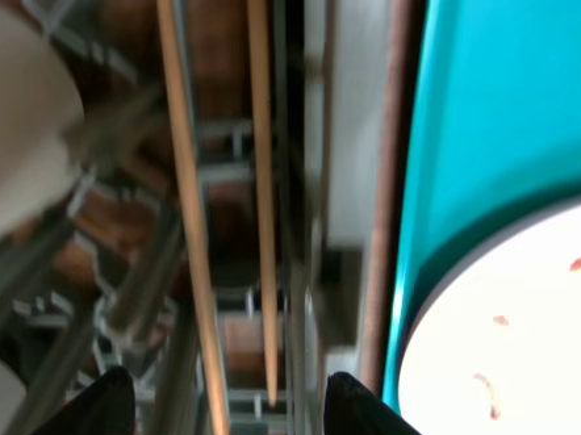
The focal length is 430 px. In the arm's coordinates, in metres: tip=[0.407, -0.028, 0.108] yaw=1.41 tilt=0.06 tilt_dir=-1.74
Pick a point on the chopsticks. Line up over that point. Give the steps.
Chopsticks: pixel (188, 197)
Going straight down, the gripper lands at: (244, 215)
Error right in the image ≈ -0.020 m
Error up in the image ≈ 0.016 m
Image right, in the arm's axes = (cos(yaw), sin(yaw)) = (cos(1.41), sin(1.41)) = (0.160, 0.987)
Image up, in the arm's axes = (-sin(yaw), cos(yaw)) = (-0.987, 0.160)
Move = error right * image right + error up * image up = -0.020 * (0.160, 0.987) + 0.016 * (-0.987, 0.160) = (-0.019, -0.017) m
Goal = tip + move = (0.407, -0.028) + (-0.019, -0.017) = (0.388, -0.045) m
Distance to move = sqrt((-0.019)^2 + (-0.017)^2) = 0.025 m
Already lined up (within 0.02 m)? 0.025 >= 0.02, so no
